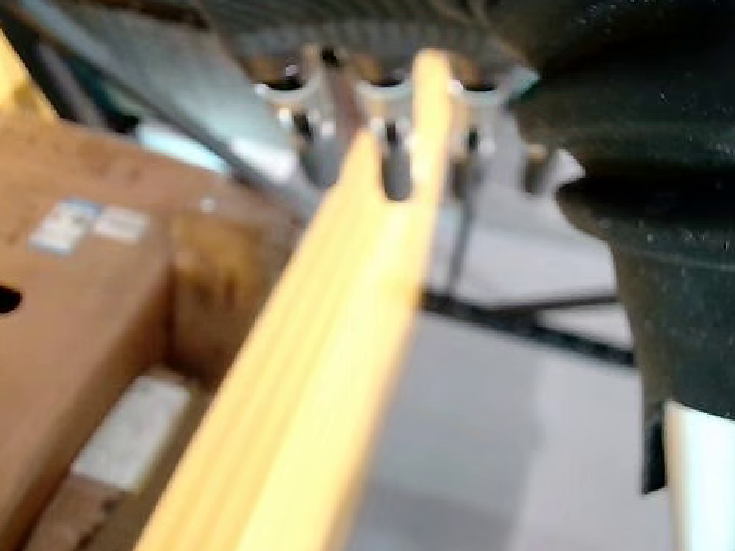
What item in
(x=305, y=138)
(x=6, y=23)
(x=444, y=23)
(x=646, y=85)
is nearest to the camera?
(x=646, y=85)

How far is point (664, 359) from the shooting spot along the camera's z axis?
6.0 cm

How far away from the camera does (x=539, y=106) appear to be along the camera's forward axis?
63 millimetres

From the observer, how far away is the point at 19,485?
376 mm

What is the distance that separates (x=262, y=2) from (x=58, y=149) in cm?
55.5

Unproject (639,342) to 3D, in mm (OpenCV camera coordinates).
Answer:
(40, 10, 64)

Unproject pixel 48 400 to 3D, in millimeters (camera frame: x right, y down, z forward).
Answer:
(-257, 102, 405)

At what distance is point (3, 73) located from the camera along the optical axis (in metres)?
0.56

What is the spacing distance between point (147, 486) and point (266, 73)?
1.357 feet

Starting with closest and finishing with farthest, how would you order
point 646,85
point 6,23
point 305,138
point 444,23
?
point 646,85 < point 444,23 < point 305,138 < point 6,23

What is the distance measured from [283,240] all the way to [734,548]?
0.42 metres

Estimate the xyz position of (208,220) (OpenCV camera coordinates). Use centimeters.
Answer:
(-14.8, -5.1, 46.3)

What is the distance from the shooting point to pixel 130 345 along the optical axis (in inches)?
17.90

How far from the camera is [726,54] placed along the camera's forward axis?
0.139 ft

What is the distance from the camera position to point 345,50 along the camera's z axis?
9.4cm

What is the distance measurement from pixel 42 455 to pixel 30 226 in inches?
8.72

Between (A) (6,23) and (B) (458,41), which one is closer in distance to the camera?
(B) (458,41)

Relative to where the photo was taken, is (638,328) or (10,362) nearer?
(638,328)

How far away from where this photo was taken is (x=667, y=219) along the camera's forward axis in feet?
0.16

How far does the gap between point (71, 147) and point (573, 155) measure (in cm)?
59.9

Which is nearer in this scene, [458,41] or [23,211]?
[458,41]

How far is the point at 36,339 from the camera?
42.8 centimetres
